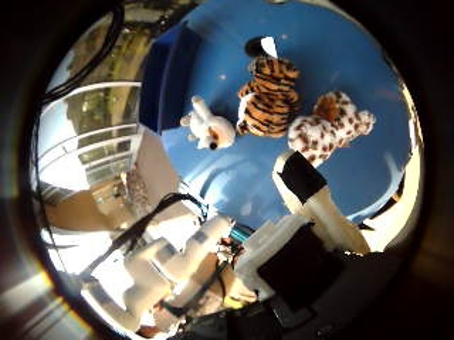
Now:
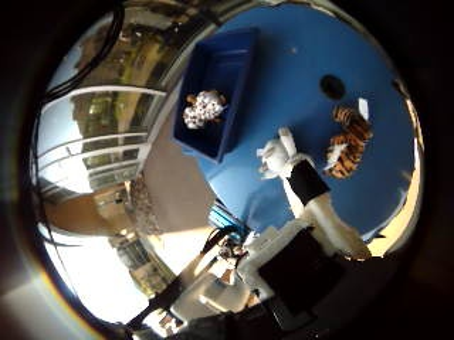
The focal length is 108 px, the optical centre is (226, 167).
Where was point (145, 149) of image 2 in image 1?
[136, 140]
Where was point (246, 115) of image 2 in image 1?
[186, 94]
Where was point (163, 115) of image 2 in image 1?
hidden
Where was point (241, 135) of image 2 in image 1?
[184, 111]
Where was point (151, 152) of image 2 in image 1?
[142, 142]
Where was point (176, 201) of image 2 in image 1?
[168, 189]
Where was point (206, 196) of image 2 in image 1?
hidden
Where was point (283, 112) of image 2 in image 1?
[211, 84]
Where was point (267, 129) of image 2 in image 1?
hidden
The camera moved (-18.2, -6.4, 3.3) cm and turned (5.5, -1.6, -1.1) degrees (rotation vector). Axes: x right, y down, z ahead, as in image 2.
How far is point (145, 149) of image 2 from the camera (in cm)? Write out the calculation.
Match in image 1: (136, 140)
Lens distortion: too large to triangulate
Depth by eye: about 249.0 cm
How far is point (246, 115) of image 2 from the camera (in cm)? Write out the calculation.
Match in image 1: (186, 94)
Lens distortion: too large to triangulate
Depth by eye: about 30.6 cm
